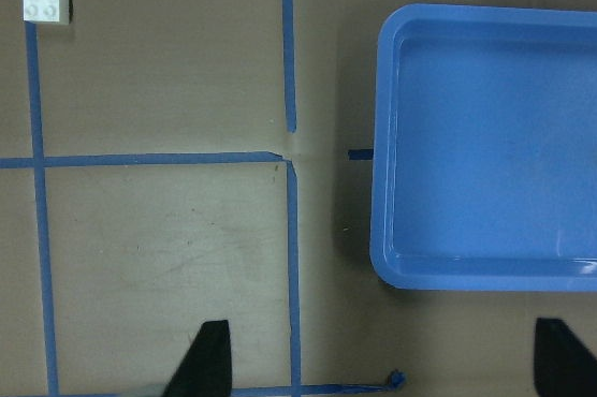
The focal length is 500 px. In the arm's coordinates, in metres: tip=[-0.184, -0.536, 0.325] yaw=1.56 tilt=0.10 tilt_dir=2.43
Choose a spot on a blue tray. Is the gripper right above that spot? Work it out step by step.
Blue tray: at (530, 127)
Going straight down, the gripper lands at: (341, 191)
Offset right in the picture ~ 0.190 m
Offset up in the picture ~ 0.058 m
Picture right, in the arm's axes = (cos(yaw), sin(yaw)) = (cos(1.56), sin(1.56)) = (0.011, 1.000)
Picture up, in the arm's axes = (-sin(yaw), cos(yaw)) = (-1.000, 0.011)
Move = offset right * picture right + offset up * picture up = 0.190 * (0.011, 1.000) + 0.058 * (-1.000, 0.011) = (-0.056, 0.191) m
Goal = tip + move = (-0.184, -0.536) + (-0.056, 0.191) = (-0.240, -0.345) m
Distance to move = sqrt((-0.056)**2 + 0.191**2) = 0.199 m
Lined up (within 0.02 m)? 0.199 >= 0.02, so no
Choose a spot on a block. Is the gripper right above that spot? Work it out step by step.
Block: at (46, 1)
Going straight down, the gripper lands at: (341, 191)
Offset right in the picture ~ -0.262 m
Offset up in the picture ~ 0.183 m
Picture right, in the arm's axes = (cos(yaw), sin(yaw)) = (cos(1.56), sin(1.56)) = (0.011, 1.000)
Picture up, in the arm's axes = (-sin(yaw), cos(yaw)) = (-1.000, 0.011)
Move = offset right * picture right + offset up * picture up = -0.262 * (0.011, 1.000) + 0.183 * (-1.000, 0.011) = (-0.186, -0.260) m
Goal = tip + move = (-0.184, -0.536) + (-0.186, -0.260) = (-0.370, -0.796) m
Distance to move = sqrt((-0.186)**2 + (-0.260)**2) = 0.320 m
Lined up (within 0.02 m)? 0.320 >= 0.02, so no
